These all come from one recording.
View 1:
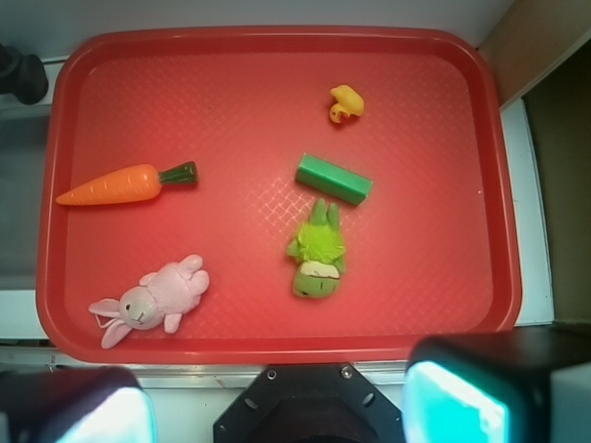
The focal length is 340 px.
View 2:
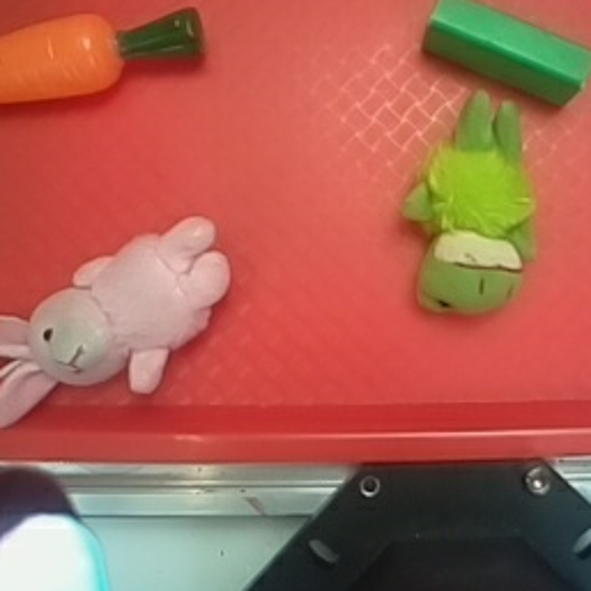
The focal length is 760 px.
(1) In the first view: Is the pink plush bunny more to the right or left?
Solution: Left
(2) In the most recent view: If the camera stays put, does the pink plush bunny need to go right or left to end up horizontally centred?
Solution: Right
